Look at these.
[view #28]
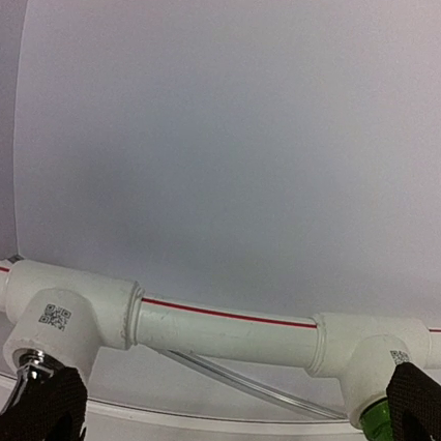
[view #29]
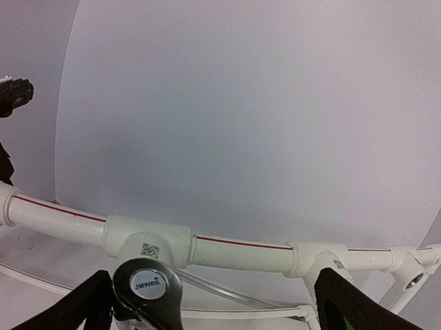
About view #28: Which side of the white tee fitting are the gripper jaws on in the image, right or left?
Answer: right
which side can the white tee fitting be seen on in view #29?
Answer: left
